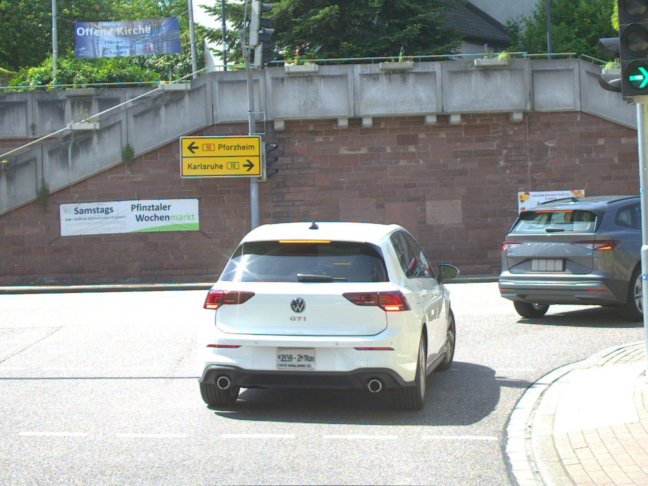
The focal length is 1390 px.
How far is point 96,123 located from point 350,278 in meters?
28.5

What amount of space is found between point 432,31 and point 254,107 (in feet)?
29.7

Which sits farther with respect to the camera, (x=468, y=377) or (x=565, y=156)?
(x=565, y=156)

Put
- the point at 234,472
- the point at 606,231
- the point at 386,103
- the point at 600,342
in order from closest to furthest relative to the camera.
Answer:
the point at 234,472 → the point at 600,342 → the point at 606,231 → the point at 386,103

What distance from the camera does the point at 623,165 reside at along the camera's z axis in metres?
35.1

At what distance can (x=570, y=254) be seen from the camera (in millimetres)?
17512

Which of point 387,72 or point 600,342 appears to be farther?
point 387,72

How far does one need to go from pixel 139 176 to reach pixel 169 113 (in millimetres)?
1755

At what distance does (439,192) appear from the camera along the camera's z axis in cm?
3517

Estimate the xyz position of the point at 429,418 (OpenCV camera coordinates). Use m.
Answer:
(0.80, 1.33, 10.56)

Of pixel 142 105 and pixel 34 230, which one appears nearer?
pixel 34 230

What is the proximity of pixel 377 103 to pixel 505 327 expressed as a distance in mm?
17378

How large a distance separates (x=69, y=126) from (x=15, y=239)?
4100 millimetres

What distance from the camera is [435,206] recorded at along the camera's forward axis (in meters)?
35.2

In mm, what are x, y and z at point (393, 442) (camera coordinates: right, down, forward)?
(474, 1353, 9499)

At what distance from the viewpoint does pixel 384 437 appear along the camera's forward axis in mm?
9643

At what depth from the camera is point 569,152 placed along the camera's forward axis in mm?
35163

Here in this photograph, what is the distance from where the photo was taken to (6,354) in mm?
15342

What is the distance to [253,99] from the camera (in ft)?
114

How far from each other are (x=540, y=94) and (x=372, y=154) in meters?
4.42

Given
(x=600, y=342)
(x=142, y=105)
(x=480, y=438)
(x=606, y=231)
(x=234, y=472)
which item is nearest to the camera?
(x=234, y=472)

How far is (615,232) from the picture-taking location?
17.5 m

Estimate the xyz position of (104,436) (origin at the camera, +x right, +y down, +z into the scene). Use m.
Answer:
(-1.54, 1.35, 9.71)
